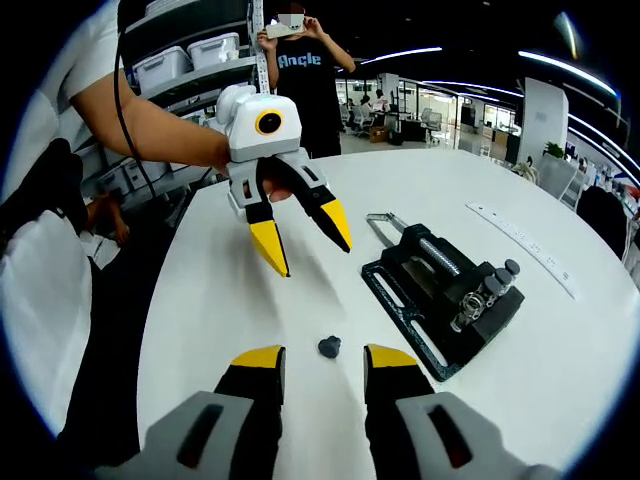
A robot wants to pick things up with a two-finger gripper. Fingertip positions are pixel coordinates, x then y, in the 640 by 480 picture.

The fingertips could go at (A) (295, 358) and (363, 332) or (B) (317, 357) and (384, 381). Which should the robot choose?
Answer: A

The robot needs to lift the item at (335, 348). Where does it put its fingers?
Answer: [[306, 349], [353, 343]]

